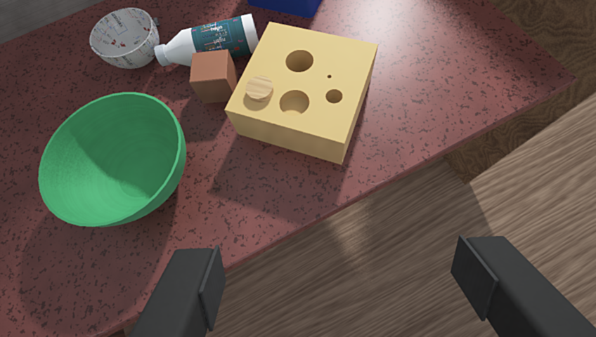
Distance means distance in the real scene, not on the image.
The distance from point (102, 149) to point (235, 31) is 252mm.
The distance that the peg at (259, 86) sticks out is 9mm.
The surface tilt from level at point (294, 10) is 90°.
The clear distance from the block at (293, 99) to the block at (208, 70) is 26mm.
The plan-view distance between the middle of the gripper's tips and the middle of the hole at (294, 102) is 203mm.
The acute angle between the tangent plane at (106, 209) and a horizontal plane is 49°.
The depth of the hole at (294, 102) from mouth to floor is 15mm.
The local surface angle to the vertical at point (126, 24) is 18°.
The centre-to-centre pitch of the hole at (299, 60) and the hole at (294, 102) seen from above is 64mm.
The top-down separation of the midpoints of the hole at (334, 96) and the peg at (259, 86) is 93mm.
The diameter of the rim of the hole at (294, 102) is 38mm.
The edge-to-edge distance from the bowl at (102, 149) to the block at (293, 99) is 57mm.
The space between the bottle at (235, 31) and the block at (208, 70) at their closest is 7mm.
